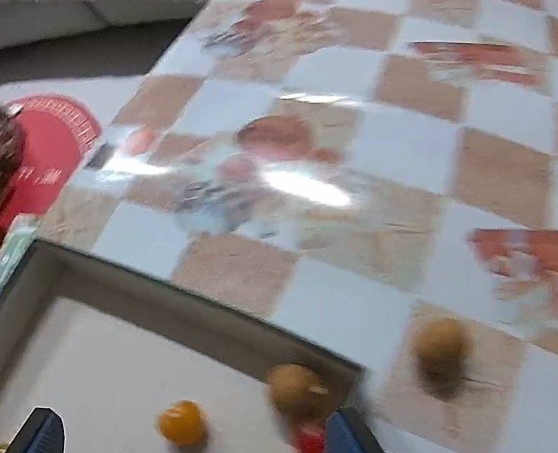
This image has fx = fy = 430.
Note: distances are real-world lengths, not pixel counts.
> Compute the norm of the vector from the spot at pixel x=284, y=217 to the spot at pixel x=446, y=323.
11.1 cm
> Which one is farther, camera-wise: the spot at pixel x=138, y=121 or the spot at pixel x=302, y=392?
The spot at pixel x=138, y=121
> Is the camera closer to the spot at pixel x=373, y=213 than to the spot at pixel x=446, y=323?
No
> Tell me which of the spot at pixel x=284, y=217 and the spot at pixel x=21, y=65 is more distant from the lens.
The spot at pixel x=21, y=65
